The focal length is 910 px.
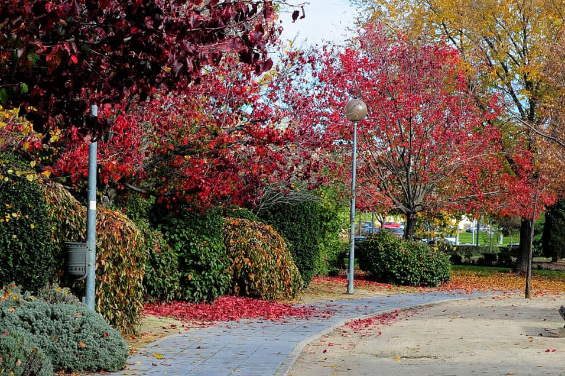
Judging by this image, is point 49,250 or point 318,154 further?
point 318,154

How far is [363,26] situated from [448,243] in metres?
20.1

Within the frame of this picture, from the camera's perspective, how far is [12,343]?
8.30m

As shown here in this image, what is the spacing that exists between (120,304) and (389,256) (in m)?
16.3

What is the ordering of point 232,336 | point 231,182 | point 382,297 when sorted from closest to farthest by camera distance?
1. point 232,336
2. point 231,182
3. point 382,297

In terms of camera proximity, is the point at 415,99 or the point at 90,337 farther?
the point at 415,99

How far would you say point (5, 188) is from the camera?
11254mm

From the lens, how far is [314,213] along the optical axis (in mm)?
25121

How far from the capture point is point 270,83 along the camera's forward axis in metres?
25.8

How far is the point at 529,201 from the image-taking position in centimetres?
3242

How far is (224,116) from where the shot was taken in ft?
57.2

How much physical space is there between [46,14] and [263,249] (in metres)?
15.0

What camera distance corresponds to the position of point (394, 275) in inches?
1121

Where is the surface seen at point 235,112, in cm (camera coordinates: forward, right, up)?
(1759, -91, 144)

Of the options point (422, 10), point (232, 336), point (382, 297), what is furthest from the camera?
point (422, 10)

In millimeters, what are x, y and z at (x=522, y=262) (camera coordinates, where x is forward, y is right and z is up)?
(36608, 9676, -3023)

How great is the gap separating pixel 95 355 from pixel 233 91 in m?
8.38

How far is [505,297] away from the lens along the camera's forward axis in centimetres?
2592

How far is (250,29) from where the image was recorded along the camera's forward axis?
6.56 m

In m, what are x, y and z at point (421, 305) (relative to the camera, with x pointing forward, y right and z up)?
(22.14, 3.41, -2.87)

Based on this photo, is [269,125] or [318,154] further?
[318,154]

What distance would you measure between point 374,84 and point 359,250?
212 inches

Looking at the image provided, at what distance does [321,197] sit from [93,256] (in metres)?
16.0
